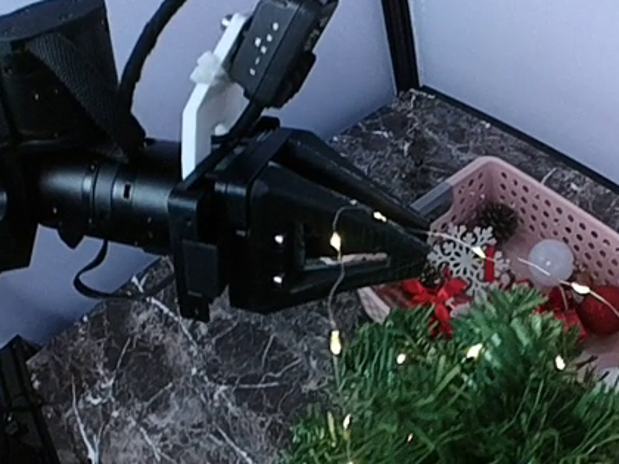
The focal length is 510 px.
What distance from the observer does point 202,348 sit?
53.6 cm

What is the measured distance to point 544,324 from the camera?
0.178m

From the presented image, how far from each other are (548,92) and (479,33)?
127 mm

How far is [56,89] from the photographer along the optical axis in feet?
0.636

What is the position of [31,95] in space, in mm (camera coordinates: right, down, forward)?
(-121, -61, 194)

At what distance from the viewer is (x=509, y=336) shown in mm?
182

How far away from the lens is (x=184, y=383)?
20.09 inches

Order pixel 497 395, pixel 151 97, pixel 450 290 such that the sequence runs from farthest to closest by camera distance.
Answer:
1. pixel 151 97
2. pixel 450 290
3. pixel 497 395

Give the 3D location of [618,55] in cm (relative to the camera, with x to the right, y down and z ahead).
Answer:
(33.9, -20.6, 46.8)

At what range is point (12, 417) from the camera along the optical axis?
0.526 metres

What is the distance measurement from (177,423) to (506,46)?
0.609 meters

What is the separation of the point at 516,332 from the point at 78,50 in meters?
0.213

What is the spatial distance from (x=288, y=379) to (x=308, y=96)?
1.417 ft

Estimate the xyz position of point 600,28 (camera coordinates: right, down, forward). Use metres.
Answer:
(0.318, -0.235, 0.469)

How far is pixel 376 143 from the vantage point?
2.292 feet

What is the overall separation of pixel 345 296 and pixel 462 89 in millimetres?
403

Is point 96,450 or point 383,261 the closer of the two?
point 383,261

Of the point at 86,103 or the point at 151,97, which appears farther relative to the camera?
the point at 151,97

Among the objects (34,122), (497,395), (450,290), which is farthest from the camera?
(450,290)

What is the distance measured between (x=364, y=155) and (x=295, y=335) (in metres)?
0.284

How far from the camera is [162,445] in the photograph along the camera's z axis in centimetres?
46.7

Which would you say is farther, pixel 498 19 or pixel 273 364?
pixel 498 19

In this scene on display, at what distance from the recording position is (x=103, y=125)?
0.214 m
